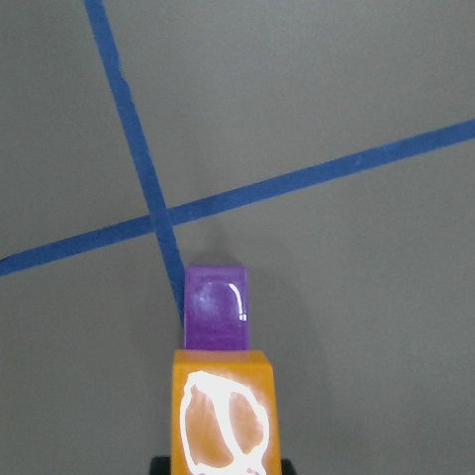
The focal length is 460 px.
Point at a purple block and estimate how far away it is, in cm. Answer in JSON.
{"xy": [215, 306], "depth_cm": 22.1}
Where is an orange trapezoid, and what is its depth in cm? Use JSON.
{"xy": [225, 417], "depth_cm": 15.2}
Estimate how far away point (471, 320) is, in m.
0.241
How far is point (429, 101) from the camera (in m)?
0.239
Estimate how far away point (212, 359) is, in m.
0.160
